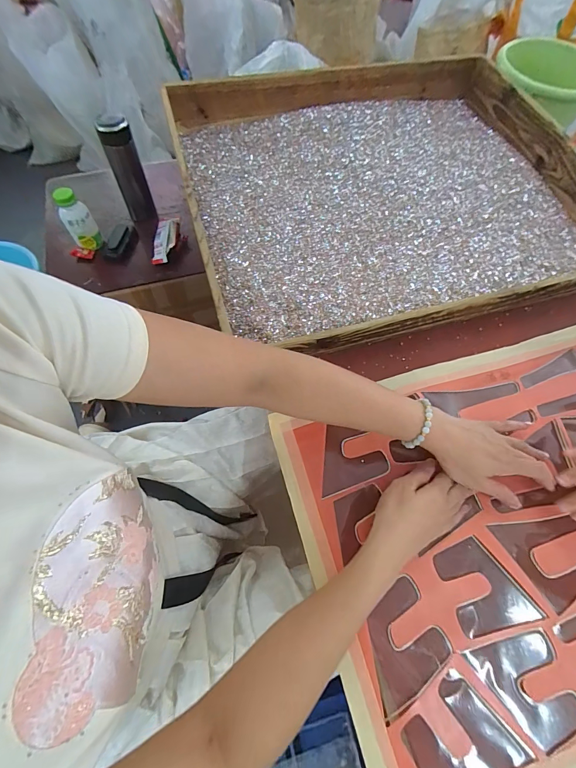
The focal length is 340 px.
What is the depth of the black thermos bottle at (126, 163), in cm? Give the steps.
Opposite edges: (108, 115), (144, 223)
True span ≈ 26.0 cm
Span in pixels = √((144 - 108)² + (223 - 115)²) = 114 px
Depth = focal length × true span / span in pixels = 340 × 26.0 / 114 = 77.5 cm
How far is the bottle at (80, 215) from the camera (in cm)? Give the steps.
Opposite edges: (58, 187), (96, 250)
True span ≈ 16.1 cm
Span in pixels = √((96 - 58)² + (250 - 187)²) = 74 px
Depth = focal length × true span / span in pixels = 340 × 16.1 / 74 = 74.0 cm
